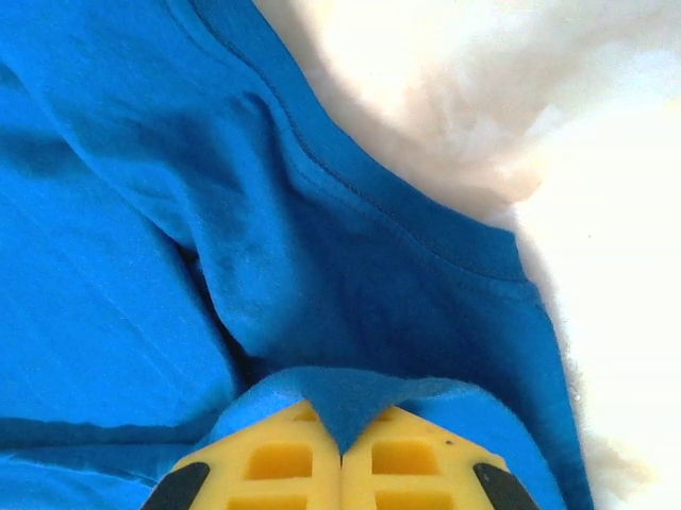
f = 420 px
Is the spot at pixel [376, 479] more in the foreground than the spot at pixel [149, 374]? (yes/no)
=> yes
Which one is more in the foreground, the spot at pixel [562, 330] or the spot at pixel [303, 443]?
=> the spot at pixel [303, 443]
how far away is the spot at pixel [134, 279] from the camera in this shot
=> 186mm
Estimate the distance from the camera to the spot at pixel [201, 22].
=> 137mm
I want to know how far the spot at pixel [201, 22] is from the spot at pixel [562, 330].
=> 163mm
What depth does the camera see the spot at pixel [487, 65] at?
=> 129mm
